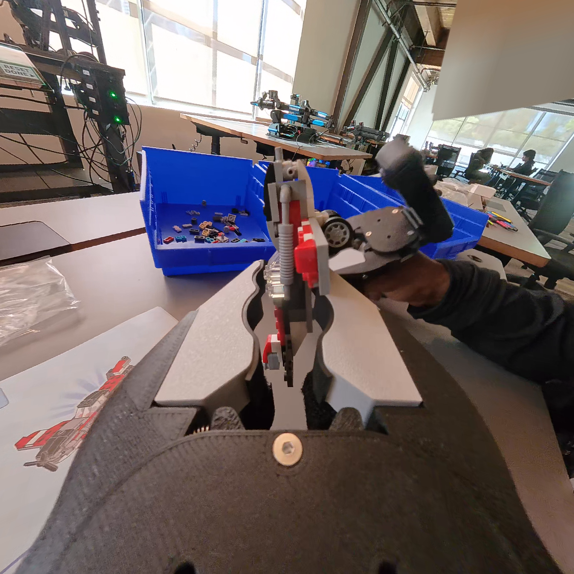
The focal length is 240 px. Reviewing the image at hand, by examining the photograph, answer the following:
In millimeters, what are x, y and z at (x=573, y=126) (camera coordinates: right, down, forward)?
(5662, -3166, 4753)

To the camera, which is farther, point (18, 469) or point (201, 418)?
point (18, 469)

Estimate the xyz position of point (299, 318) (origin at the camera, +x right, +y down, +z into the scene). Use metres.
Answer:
(0.006, 0.016, 0.123)

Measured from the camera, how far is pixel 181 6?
220.3 centimetres

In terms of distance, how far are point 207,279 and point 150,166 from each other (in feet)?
0.96

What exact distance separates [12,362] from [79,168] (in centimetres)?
214.3

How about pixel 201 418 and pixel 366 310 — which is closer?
pixel 201 418

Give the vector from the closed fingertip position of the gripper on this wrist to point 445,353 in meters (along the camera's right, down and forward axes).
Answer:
(0.203, 0.101, 0.157)

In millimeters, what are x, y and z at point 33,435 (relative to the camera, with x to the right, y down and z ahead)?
(-172, 100, 163)

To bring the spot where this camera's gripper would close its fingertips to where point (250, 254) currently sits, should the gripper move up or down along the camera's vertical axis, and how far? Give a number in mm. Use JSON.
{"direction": "up", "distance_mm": 29}

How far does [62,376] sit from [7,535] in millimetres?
98

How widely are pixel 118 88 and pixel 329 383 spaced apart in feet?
4.77

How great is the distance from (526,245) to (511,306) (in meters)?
0.77

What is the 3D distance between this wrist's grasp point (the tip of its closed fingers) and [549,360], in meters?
0.34

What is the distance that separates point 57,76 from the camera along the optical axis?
144.1 centimetres

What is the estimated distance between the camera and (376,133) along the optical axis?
3.69 metres

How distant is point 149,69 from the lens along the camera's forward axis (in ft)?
7.28

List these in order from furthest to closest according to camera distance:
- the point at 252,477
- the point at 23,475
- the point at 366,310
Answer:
1. the point at 23,475
2. the point at 366,310
3. the point at 252,477

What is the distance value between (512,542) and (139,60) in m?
3.22

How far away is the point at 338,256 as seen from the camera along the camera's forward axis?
0.896 ft

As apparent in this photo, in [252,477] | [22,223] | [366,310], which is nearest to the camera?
[252,477]

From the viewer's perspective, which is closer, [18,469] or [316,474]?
[316,474]

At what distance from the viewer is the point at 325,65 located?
13.508ft

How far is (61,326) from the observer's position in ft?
0.77

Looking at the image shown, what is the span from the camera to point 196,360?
0.244ft

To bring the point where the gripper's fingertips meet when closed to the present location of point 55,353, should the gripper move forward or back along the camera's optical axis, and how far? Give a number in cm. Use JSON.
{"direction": "forward", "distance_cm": 6.0}

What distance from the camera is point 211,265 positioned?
1.083 ft
